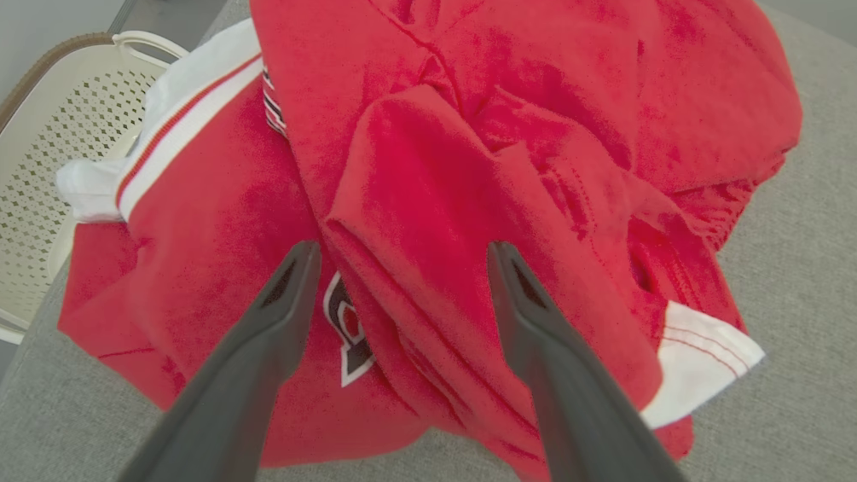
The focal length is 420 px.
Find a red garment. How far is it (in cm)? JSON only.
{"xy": [526, 66], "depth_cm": 13.3}
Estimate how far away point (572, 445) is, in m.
0.061
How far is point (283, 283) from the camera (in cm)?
9.2
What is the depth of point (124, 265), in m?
0.155
